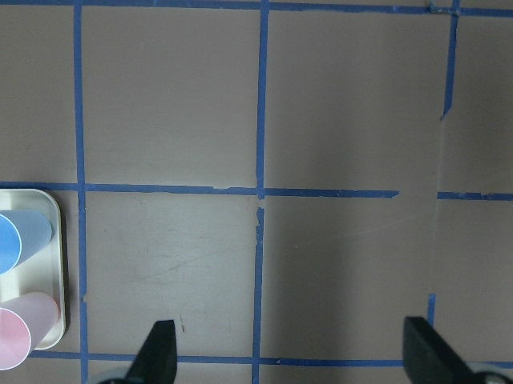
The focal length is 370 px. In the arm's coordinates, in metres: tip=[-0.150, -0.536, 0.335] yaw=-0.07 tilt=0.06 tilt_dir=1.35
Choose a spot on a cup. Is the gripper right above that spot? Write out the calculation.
Cup: at (29, 315)
Spot straight below the gripper: (267, 222)
Offset right in the image ≈ -0.288 m
Offset up in the image ≈ -0.099 m
Image right, in the arm's axes = (cos(yaw), sin(yaw)) = (cos(-0.07), sin(-0.07)) = (0.998, -0.070)
Image up, in the arm's axes = (-sin(yaw), cos(yaw)) = (0.070, 0.998)
Move = offset right * image right + offset up * image up = -0.288 * (0.998, -0.070) + (-0.099) * (0.070, 0.998) = (-0.294, -0.079) m
Goal = tip + move = (-0.150, -0.536) + (-0.294, -0.079) = (-0.444, -0.615) m
Length of the move = sqrt((-0.294)^2 + (-0.079)^2) = 0.304 m
Lined up (within 0.02 m)? 0.304 >= 0.02, so no
